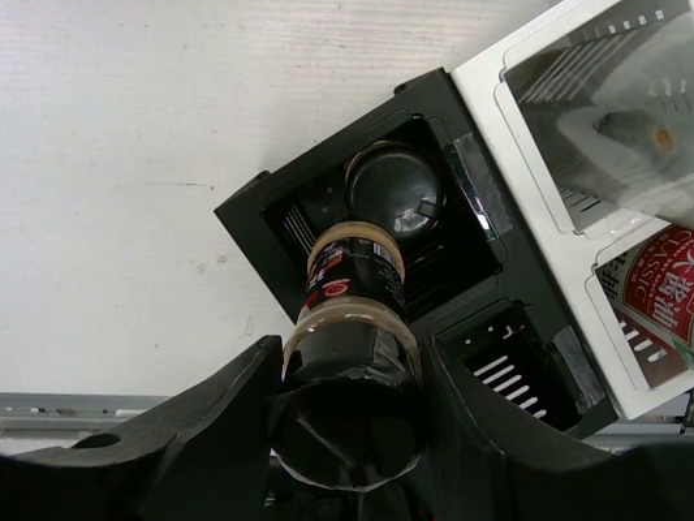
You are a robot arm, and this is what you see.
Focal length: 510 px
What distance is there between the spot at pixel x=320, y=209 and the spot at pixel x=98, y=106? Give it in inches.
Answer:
As the crow flies, the spot at pixel x=320, y=209 to the spot at pixel x=98, y=106 is 7.2 in.
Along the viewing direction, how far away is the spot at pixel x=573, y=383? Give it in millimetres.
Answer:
The estimated depth of the spot at pixel x=573, y=383 from the camera is 233 mm.
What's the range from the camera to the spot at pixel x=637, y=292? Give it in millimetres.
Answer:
The estimated depth of the spot at pixel x=637, y=292 from the camera is 226 mm.
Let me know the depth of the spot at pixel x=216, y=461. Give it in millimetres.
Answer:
The spot at pixel x=216, y=461 appears at a camera distance of 87 mm.
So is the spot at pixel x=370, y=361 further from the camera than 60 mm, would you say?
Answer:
Yes
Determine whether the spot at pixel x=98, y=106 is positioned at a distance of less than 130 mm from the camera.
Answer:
No
